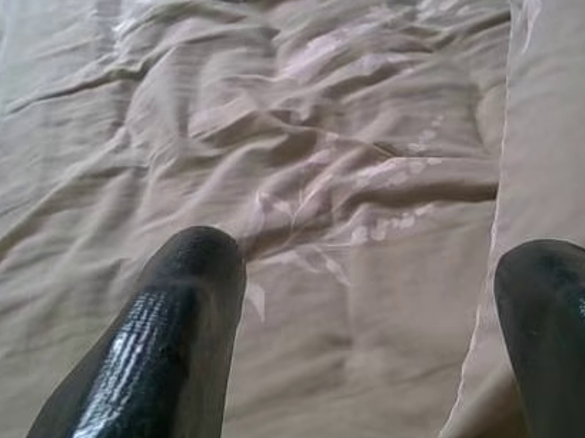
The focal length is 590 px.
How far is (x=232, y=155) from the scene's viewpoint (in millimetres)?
467

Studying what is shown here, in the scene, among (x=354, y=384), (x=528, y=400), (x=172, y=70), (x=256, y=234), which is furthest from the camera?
(x=172, y=70)

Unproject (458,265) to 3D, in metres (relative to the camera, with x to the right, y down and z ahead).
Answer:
(0.107, 0.030, 0.364)

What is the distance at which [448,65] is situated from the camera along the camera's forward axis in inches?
19.23

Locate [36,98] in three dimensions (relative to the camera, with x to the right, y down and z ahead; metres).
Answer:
(-0.247, -0.117, 0.573)

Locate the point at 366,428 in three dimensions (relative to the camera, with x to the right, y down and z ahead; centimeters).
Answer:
(4.2, 11.8, 31.7)

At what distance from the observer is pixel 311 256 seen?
0.394m

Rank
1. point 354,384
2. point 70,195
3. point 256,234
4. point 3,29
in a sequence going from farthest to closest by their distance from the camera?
point 3,29 > point 70,195 > point 256,234 > point 354,384

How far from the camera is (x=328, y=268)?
1.265ft

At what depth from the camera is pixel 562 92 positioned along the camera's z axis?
31.2 centimetres

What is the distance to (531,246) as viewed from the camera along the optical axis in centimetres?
9.8

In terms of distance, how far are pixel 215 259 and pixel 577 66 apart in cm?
30.1

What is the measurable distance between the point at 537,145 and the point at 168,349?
0.291 m

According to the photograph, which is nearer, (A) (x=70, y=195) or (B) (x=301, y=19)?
(A) (x=70, y=195)

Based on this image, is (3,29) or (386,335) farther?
(3,29)

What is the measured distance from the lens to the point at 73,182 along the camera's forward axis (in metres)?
0.489

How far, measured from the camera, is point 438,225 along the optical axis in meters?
0.387

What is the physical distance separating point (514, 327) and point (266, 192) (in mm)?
349

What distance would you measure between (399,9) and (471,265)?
29.4cm

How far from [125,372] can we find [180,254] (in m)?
0.027

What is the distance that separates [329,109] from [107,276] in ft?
0.715

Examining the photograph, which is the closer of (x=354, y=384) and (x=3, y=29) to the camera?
(x=354, y=384)

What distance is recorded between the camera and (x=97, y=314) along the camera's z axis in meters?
0.401
